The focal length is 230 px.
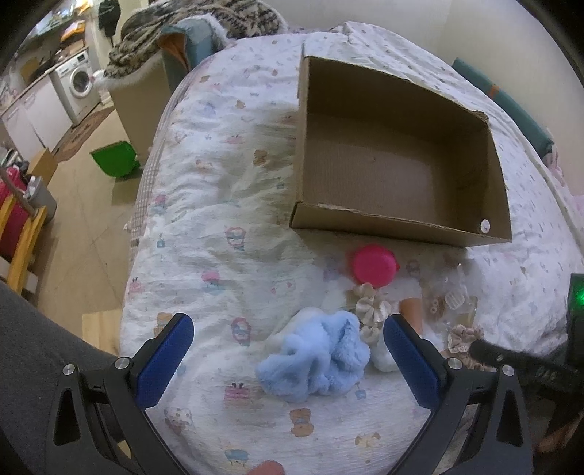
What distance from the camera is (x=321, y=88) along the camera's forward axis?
22.9cm

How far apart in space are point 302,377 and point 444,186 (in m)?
0.338

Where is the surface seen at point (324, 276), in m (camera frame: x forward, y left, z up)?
(0.225, -0.036, -0.029)

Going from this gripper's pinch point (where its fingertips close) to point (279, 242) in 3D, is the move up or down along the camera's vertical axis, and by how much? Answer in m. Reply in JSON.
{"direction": "up", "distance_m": 0.041}

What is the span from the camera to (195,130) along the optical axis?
0.959 feet

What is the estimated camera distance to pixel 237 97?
356 mm

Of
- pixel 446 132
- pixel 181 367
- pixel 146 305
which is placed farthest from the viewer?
pixel 446 132

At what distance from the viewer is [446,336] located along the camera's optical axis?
7.80 inches

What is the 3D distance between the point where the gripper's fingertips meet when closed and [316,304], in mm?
90

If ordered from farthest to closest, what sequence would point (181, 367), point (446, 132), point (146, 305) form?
1. point (446, 132)
2. point (146, 305)
3. point (181, 367)

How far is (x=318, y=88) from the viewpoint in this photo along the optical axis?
0.229 m

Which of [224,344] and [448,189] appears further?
[448,189]

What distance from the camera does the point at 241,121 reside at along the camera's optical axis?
1.065 ft

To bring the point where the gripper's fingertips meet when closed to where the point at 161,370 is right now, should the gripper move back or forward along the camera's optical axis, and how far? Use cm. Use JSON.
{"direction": "back", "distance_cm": 6.1}

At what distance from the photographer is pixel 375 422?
145mm

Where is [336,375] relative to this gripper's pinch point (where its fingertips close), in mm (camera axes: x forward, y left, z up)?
(27, -39, -67)

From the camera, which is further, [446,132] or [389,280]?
[446,132]

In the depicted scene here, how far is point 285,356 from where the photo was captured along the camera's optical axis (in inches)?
5.42

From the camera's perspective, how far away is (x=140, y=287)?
0.640 feet

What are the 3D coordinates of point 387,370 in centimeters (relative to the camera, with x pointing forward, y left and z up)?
(17.2, -9.1, -11.3)

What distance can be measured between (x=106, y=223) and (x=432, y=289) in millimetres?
1193

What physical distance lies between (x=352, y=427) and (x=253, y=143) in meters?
0.366

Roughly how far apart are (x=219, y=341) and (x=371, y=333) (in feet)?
0.468

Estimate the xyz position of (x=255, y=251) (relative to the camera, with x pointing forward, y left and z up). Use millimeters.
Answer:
(224, 33, -3)

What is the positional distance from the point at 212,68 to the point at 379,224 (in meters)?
0.461

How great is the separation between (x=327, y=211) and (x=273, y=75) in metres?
0.478

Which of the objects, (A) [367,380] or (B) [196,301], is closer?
(A) [367,380]
